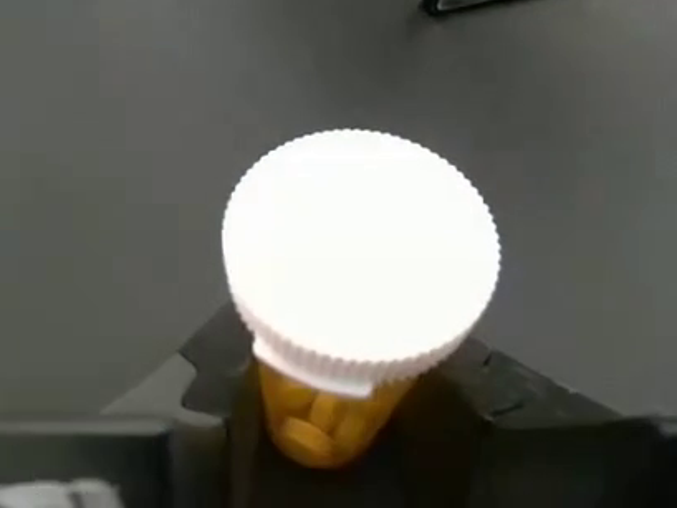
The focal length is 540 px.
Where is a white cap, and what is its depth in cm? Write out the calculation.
Location: (363, 250)
Edge pixels: (238, 309), (481, 200)
Size in the image = √((481 - 238)² + (309 - 200)²) = 266 px
Physical size ≈ 2.8 cm
Depth = focal length × physical size / size in the image = 540 × 2.8 / 266 = 5.7 cm
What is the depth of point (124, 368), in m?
0.112
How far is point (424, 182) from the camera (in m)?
0.056
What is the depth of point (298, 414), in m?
0.076
